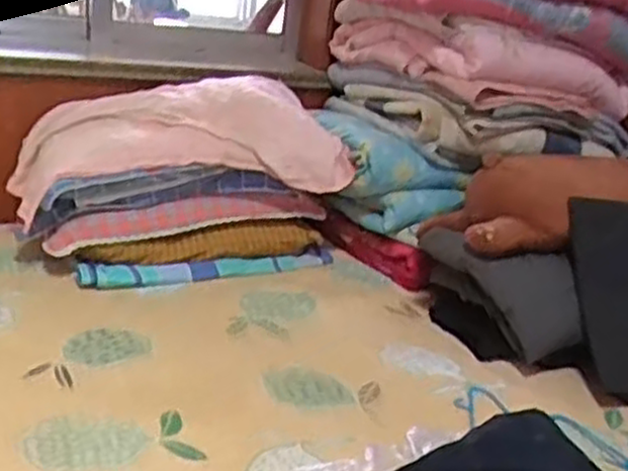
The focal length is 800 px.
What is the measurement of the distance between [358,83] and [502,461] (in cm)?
129.1

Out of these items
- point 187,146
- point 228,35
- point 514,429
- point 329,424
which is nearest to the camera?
point 514,429

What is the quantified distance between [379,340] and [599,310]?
392 millimetres

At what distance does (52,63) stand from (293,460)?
1.05 m

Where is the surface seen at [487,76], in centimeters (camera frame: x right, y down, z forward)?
(34.0, -31.1, 156.0)

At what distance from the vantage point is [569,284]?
4.501 feet

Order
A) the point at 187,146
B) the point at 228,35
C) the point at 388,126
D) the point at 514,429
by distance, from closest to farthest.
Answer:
the point at 514,429 < the point at 187,146 < the point at 388,126 < the point at 228,35

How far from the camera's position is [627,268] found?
4.444 feet

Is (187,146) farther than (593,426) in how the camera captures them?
Yes

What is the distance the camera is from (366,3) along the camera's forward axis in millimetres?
1763

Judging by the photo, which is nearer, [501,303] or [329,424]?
[329,424]

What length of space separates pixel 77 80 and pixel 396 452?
3.660ft

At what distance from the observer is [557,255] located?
1.38 metres

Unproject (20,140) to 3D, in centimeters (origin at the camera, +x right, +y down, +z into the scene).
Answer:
(-61.9, -20.0, 171.3)

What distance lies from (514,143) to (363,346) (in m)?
0.54

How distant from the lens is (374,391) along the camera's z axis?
1.27 meters

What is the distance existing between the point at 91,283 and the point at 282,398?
17.34 inches

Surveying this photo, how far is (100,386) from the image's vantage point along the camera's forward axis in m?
1.18

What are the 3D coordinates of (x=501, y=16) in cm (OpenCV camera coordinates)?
(37.8, -44.2, 161.1)

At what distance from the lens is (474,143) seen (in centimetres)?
158.0

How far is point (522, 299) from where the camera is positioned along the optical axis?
4.453 ft

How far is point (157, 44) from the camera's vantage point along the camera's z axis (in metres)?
2.09
